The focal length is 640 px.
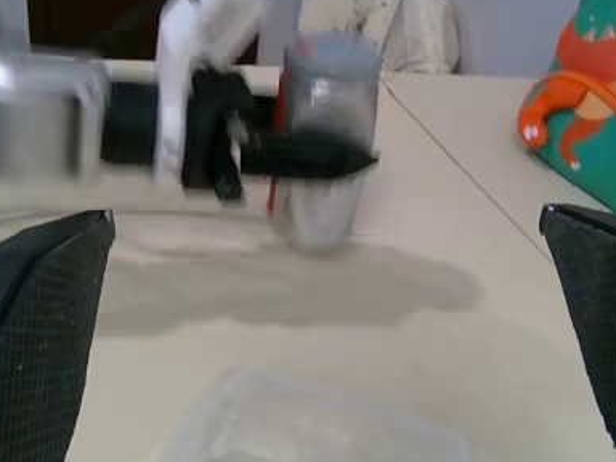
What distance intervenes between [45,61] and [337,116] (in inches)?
5.86

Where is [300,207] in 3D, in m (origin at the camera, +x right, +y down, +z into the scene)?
(-0.005, -0.015, 0.396)

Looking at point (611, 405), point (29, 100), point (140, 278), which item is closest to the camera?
point (611, 405)

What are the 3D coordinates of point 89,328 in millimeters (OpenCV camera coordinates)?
(-31, 14, 90)

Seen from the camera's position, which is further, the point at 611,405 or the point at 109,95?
the point at 109,95

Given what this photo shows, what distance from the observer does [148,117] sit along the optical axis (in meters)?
0.311

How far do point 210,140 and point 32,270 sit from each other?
9.88 inches

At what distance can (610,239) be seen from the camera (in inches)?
3.35

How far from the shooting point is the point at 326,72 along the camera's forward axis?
32.2 centimetres

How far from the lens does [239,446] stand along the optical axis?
285 millimetres

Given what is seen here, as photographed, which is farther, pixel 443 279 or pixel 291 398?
pixel 443 279

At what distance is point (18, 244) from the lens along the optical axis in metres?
0.078

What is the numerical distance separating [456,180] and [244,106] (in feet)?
0.901

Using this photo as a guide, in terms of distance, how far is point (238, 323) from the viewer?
351mm

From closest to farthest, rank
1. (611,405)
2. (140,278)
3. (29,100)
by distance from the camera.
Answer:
1. (611,405)
2. (29,100)
3. (140,278)

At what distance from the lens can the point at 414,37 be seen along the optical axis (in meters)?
1.313

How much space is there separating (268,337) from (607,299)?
27.0cm

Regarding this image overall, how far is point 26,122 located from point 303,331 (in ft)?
0.587

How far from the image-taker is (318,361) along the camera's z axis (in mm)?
335

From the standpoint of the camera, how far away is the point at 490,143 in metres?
0.619

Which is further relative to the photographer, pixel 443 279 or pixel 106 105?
pixel 443 279

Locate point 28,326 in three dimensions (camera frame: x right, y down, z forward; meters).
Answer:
(-0.031, 0.011, 0.070)

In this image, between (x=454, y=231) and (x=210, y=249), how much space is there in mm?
180
